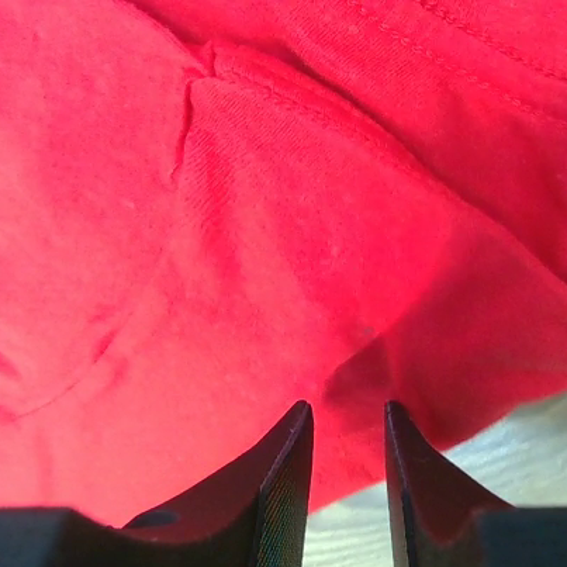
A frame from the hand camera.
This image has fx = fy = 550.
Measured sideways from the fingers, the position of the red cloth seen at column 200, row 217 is 3.8 cm left.
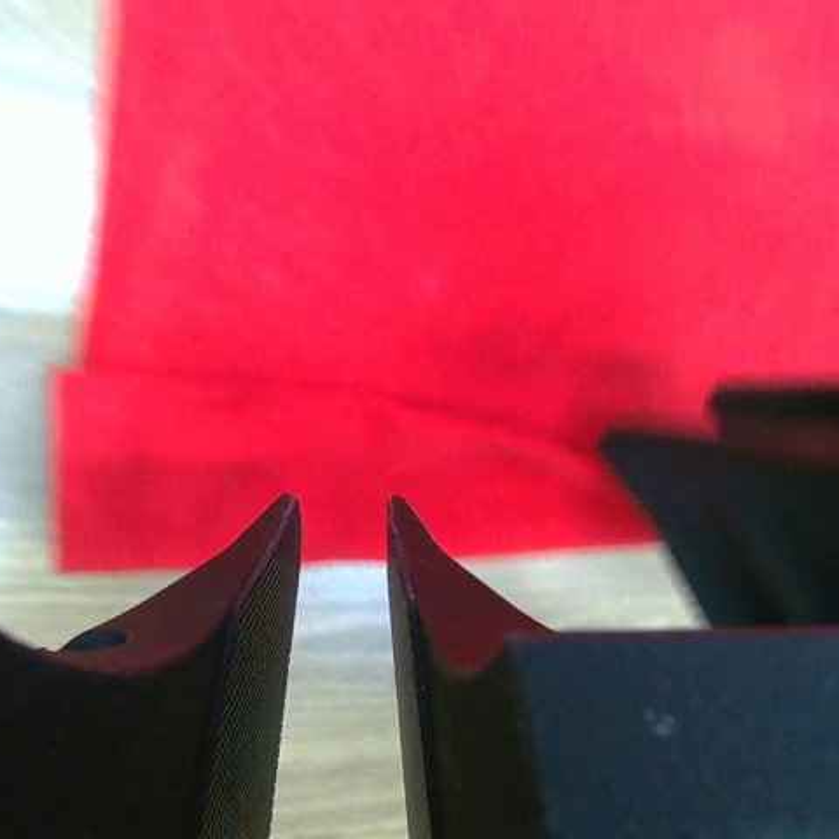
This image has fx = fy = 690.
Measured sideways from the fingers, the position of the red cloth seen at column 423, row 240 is 2.3 cm right.
